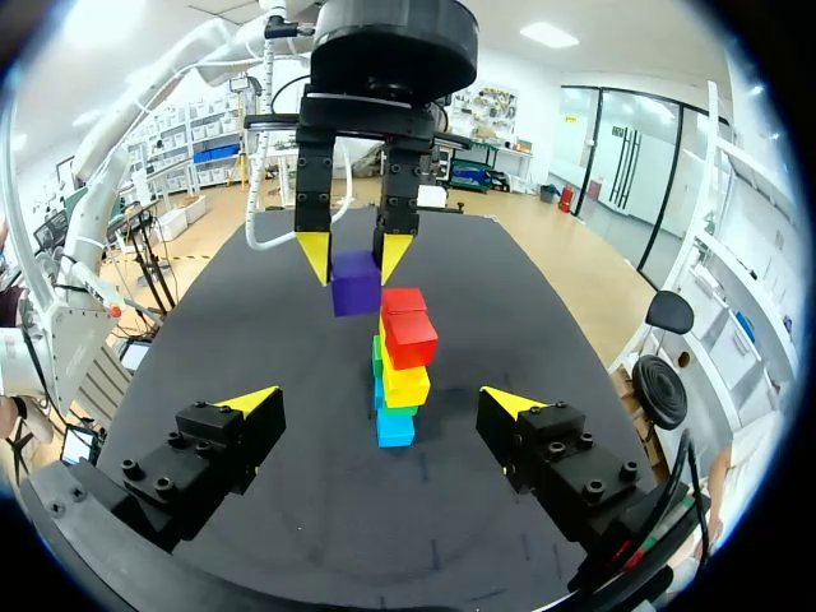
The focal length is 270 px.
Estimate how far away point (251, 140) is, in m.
3.251
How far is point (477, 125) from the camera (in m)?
3.609
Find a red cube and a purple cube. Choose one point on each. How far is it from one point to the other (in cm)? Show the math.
Red cube: pixel (412, 338), depth ≈ 18.7 cm
Purple cube: pixel (355, 273), depth ≈ 16.5 cm
Difference in the image plane ≈ 5.7 cm
Depth difference = 18.7 - 16.5 = 2.2 cm
Distance = sqrt(difference in the image plane^2 + depth difference^2) = sqrt(5.7^2 + 2.2^2) = 6.1 cm
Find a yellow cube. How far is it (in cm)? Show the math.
Pixel: (406, 385)
Edge pixels: (383, 372), (425, 370)
Size in the image = sqrt((425 - 383)^2 + (372 - 370)^2) = 42 px
Real size ≈ 3.2 cm
Depth = focal length * real size / size in the image = 270 * 3.2 / 42 = 20.6 cm
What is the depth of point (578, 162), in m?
3.316
